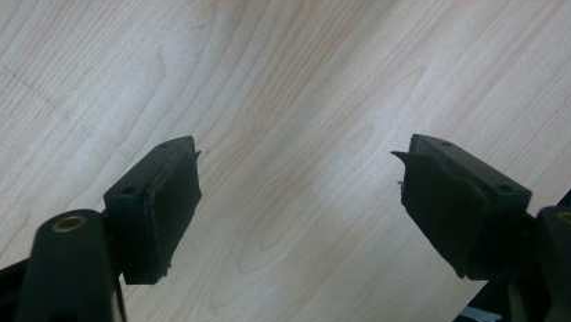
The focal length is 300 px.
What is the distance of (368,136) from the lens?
19.0cm

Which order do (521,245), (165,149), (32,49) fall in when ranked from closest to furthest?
(521,245)
(165,149)
(32,49)

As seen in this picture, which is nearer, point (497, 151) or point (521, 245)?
point (521, 245)

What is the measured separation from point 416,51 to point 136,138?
184 mm

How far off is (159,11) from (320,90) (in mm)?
109

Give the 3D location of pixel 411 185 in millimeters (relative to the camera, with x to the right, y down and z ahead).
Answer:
(44, 9, 105)

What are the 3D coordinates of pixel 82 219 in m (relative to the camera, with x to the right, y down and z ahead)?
(-0.049, 0.014, 0.071)

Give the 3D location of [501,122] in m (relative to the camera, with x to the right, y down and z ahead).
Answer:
(0.138, -0.025, 0.192)

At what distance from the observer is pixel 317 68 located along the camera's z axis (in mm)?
187

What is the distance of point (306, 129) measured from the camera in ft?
0.620

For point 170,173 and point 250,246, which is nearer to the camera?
point 170,173

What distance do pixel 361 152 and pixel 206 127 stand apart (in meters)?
0.099

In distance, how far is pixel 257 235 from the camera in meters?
0.192

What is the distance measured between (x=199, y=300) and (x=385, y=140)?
15.8cm

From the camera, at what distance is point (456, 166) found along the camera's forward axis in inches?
3.28

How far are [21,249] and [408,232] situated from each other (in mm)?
249

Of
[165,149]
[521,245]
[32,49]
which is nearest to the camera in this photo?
[521,245]

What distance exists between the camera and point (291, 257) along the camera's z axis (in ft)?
0.635

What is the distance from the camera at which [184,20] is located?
0.183 m

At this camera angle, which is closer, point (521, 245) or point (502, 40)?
point (521, 245)

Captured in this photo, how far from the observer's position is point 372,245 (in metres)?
0.194

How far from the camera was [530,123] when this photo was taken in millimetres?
192

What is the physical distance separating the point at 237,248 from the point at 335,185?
7.5 centimetres
